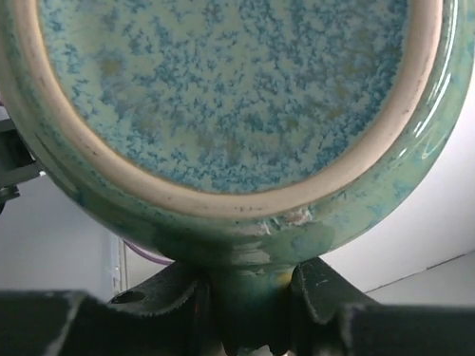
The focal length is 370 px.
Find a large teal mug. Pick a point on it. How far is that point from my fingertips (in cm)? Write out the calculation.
Where the fingertips would meet: pixel (261, 228), depth ≈ 14.9 cm
Large teal mug: pixel (237, 110), depth ≈ 8.5 cm
Ahead = object depth − fingertip depth = 8.5 − 14.9 = -6.4 cm
Right of the fingertips ≈ -0.3 cm
Down from the fingertips ≈ -3.4 cm
Straight-line distance = √(ahead² + right² + down²) = √((-6.4)² + (-0.3)² + (-3.4)²) = 7.3 cm
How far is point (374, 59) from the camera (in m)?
0.08
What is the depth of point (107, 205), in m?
0.08
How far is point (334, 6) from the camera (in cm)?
8.6
